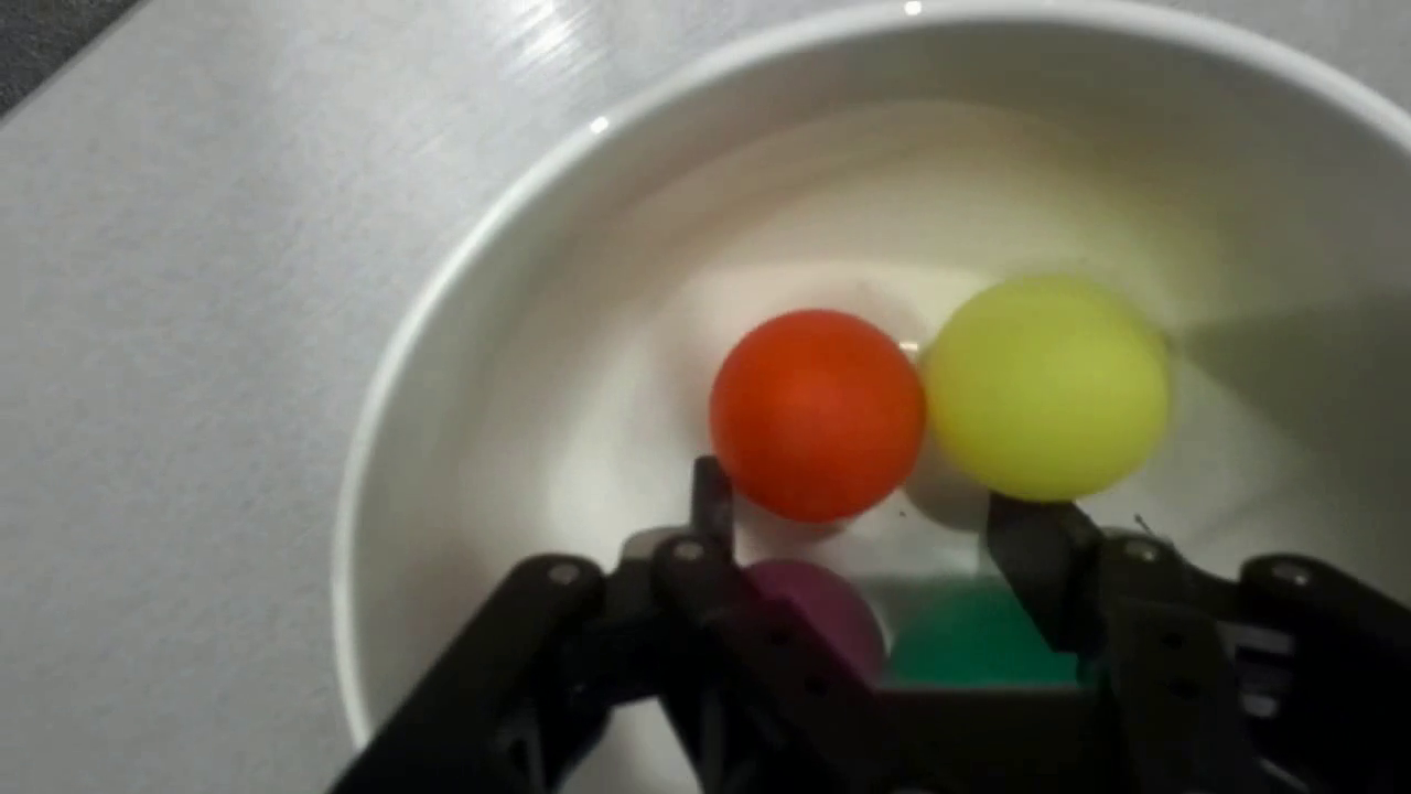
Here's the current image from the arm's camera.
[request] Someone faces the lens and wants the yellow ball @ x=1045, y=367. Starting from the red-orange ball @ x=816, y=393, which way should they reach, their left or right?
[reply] Left.
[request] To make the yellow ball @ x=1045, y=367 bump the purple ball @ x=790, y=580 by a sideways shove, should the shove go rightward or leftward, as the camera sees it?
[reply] Leftward.
